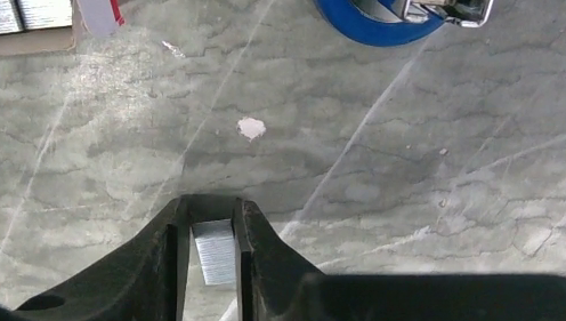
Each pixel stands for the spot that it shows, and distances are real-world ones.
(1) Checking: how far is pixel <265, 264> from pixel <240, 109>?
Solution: 5.4 cm
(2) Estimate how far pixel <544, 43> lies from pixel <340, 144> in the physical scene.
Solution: 5.7 cm
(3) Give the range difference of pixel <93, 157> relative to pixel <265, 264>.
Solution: 4.6 cm
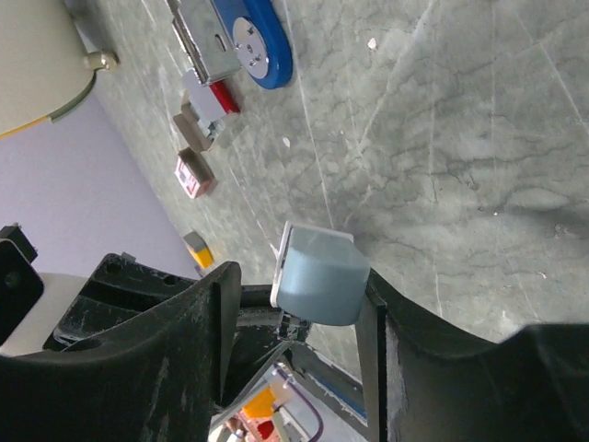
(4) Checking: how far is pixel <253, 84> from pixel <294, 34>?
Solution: 5.9 cm
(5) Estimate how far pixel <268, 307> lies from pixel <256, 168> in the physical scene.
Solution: 12.3 cm
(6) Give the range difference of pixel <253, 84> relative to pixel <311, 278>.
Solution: 10.8 cm
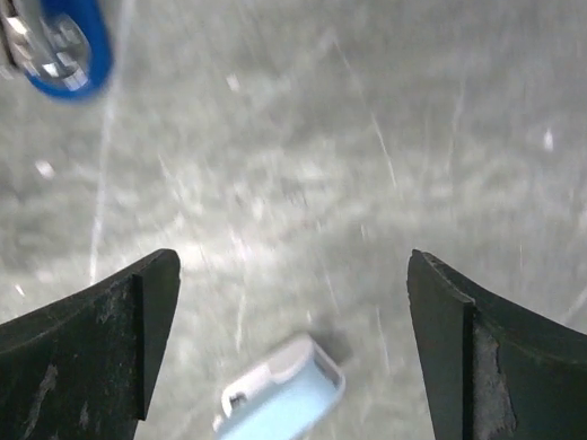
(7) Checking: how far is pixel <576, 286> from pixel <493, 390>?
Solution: 17.5 cm
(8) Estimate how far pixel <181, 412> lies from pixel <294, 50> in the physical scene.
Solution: 19.9 cm
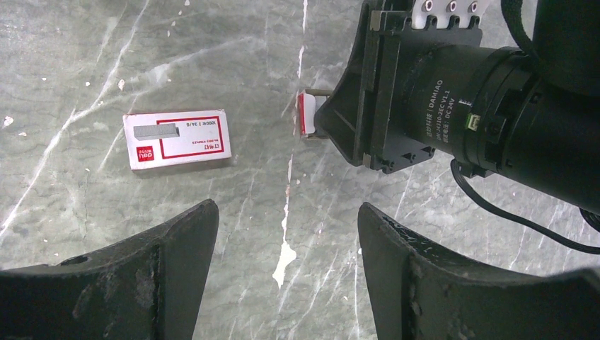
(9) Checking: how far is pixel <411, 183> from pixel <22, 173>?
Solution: 32.8 cm
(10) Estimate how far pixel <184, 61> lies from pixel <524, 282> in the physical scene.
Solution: 24.6 cm
